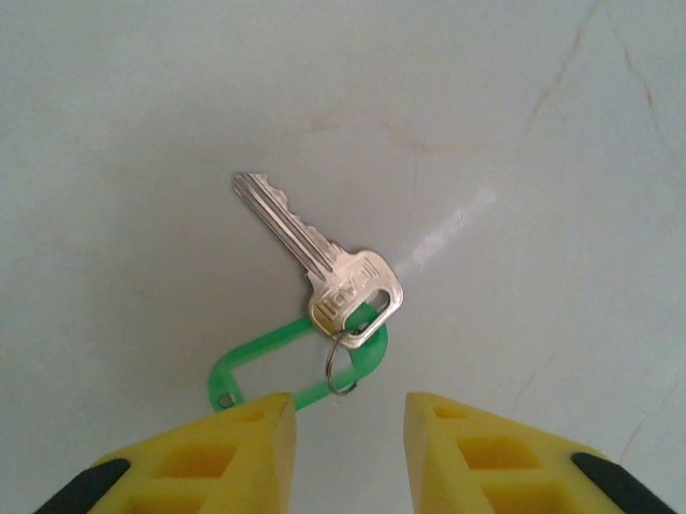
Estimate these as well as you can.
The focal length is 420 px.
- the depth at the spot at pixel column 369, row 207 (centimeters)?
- Depth: 10.8 cm.
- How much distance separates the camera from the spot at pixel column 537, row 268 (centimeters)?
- I'd estimate 13.0 cm.
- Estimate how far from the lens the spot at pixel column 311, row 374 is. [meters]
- Roughly 0.113 m.
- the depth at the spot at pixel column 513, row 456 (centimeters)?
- Roughly 7.0 cm.
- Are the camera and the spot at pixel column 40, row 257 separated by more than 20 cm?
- Nope
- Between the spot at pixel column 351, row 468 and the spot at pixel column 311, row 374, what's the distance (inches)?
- About 1.4 in, straight-line.
